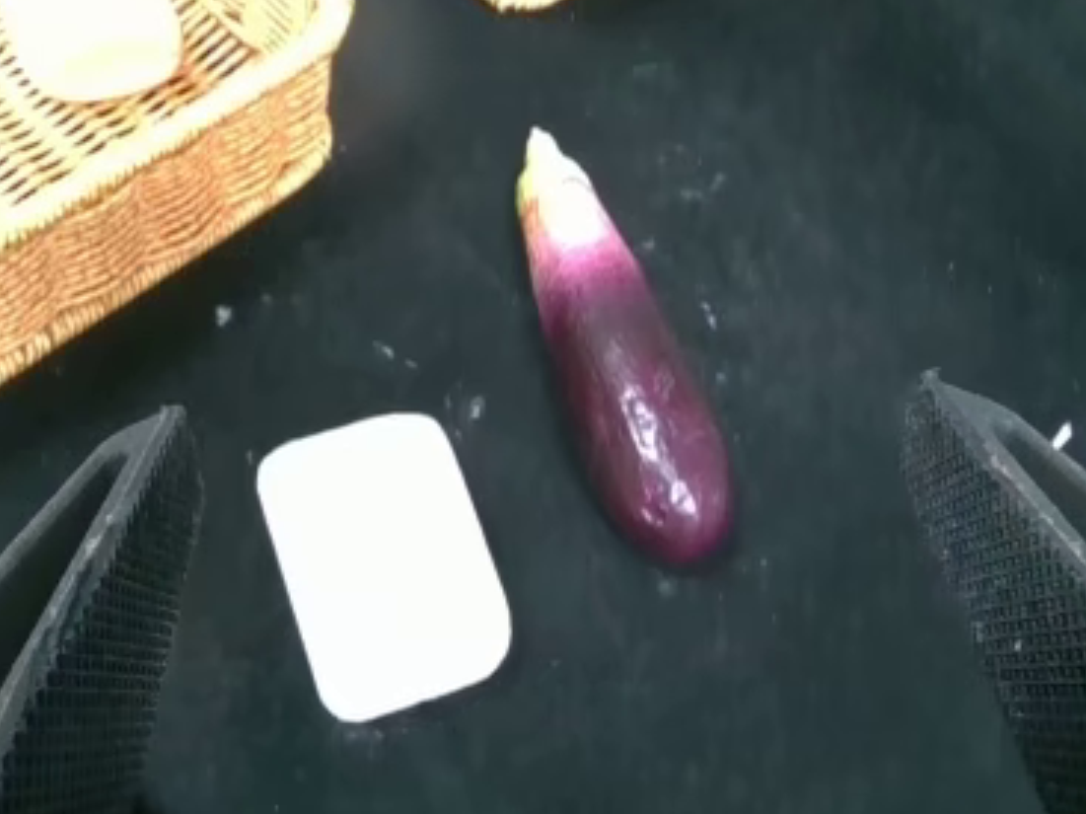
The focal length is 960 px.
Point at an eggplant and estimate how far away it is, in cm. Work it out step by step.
Position in the image: (646, 430)
Edges: (553, 372), (666, 327)
Apparent span = √((666 − 553)² + (372 − 327)²) = 122 px
True span ≈ 4.0 cm
Distance = focal length × true span ÷ apparent span = 960 × 4.0 ÷ 122 = 31.5 cm
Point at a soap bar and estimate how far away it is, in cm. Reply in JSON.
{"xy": [87, 7], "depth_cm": 31.1}
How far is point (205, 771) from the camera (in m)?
0.270
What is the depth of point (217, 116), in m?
0.275
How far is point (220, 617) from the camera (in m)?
0.286
